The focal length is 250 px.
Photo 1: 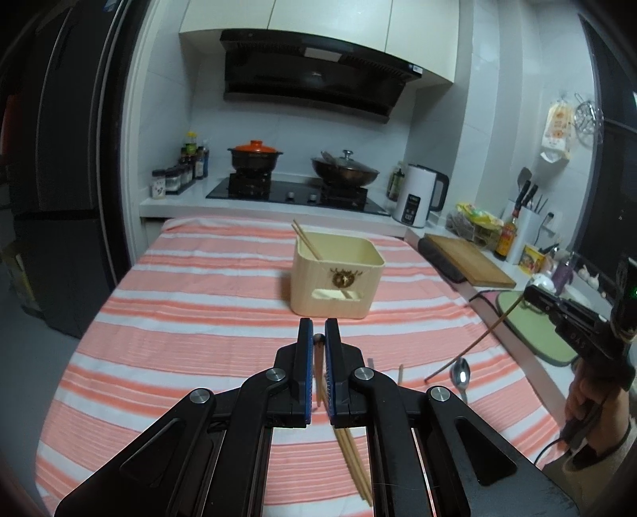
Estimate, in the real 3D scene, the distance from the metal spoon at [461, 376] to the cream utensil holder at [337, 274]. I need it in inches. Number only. 11.8
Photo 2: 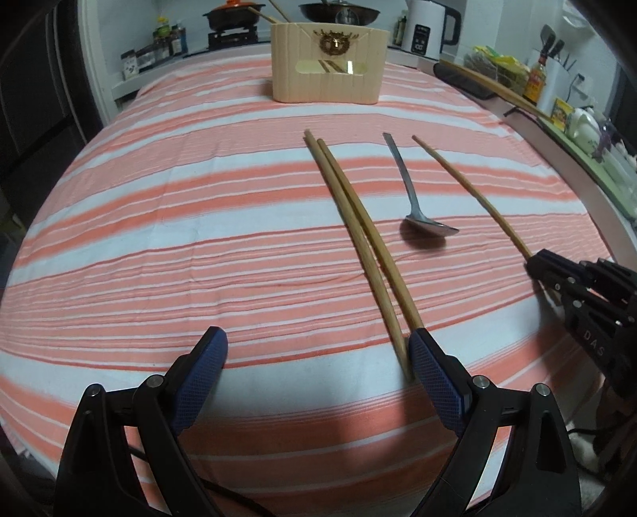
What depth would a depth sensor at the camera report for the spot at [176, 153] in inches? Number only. 8.6
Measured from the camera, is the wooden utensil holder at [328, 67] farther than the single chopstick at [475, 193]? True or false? true
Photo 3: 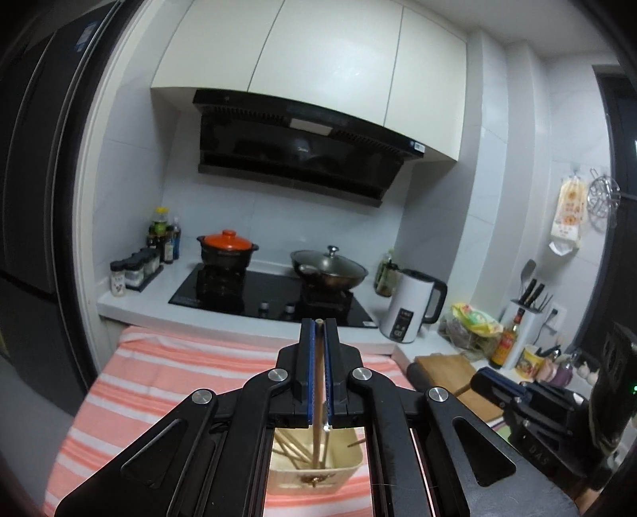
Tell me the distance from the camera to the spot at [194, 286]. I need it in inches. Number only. 33.8
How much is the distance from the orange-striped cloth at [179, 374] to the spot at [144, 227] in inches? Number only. 27.9
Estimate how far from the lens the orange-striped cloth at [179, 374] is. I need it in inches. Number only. 19.8
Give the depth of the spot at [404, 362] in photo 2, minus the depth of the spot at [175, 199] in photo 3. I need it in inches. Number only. -37.1
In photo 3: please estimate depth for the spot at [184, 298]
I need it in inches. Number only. 29.6
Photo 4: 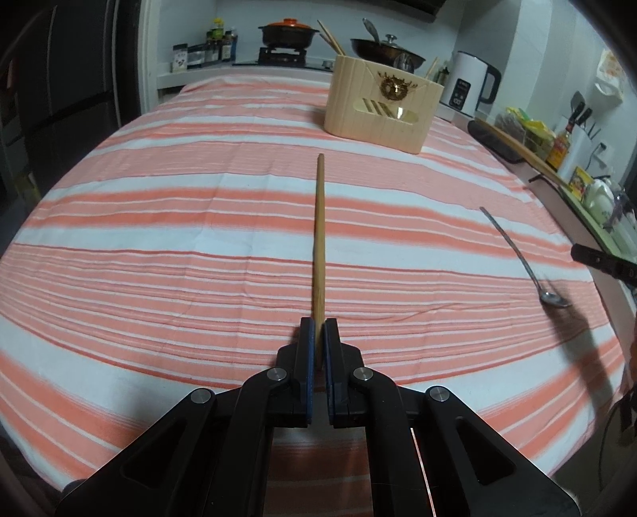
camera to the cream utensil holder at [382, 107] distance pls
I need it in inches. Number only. 11.4
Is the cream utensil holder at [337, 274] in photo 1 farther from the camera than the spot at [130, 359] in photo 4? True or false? true
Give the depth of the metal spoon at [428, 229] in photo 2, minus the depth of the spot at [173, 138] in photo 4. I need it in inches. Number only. -4.8
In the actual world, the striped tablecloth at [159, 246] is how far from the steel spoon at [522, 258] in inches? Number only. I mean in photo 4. 14.1
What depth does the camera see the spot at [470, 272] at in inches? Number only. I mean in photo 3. 35.7
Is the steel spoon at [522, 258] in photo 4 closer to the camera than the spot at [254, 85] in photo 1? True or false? true
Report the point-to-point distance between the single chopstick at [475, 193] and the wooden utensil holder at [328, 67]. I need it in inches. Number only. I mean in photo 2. 9.8
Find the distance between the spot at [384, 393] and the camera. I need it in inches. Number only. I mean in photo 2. 4.0
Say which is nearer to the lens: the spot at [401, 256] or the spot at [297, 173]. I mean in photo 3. spot at [297, 173]
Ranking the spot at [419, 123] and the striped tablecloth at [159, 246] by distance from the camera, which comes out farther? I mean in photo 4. spot at [419, 123]
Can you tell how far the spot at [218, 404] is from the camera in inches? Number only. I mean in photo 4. 2.6
